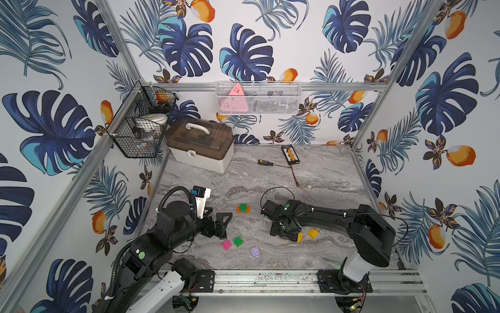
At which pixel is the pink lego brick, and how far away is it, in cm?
(226, 244), 83.5 cm
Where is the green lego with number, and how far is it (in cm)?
(238, 241), 84.6 cm
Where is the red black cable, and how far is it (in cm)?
(297, 183), 105.0 cm
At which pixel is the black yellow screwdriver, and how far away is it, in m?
(260, 161), 1.119 m
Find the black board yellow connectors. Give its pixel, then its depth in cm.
(288, 151), 118.1 cm
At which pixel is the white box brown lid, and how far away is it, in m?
(206, 144), 0.942 m
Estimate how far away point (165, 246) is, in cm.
47.4
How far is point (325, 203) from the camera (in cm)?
98.0
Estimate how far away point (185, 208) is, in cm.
49.0
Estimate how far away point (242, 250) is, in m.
0.84
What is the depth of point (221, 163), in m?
1.01
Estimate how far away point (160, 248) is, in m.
0.45
